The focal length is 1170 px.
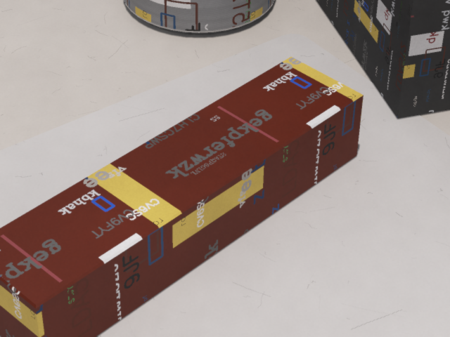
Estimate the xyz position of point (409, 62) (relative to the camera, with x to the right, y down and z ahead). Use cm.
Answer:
(8.6, -5.0, 54.5)

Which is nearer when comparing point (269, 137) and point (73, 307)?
point (73, 307)

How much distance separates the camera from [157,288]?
46.9 centimetres

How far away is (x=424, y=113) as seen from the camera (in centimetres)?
56.8

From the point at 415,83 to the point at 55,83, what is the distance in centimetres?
17.8

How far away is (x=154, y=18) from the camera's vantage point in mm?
618

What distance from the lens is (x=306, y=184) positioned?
51.9cm

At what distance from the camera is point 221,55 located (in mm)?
606

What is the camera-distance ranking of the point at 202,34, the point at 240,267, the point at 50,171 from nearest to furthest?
the point at 240,267, the point at 50,171, the point at 202,34

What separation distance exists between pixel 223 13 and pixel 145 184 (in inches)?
6.69

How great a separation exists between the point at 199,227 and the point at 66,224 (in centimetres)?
5.5

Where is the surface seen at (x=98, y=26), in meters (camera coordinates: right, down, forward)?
(-0.068, -0.076, 0.627)

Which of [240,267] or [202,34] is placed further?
[202,34]

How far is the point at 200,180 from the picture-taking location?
0.47 m

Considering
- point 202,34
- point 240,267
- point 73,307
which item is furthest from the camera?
point 202,34

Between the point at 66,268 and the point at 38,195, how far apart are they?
9.4cm

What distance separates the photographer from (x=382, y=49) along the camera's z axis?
56.8 centimetres

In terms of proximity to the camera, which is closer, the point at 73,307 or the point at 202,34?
the point at 73,307

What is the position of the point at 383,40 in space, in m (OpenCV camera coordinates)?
(0.077, -0.062, 0.564)

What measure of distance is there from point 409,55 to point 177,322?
175mm

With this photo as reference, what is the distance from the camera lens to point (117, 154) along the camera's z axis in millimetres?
541

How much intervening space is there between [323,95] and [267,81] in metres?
0.03

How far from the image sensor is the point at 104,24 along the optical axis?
62.8 centimetres
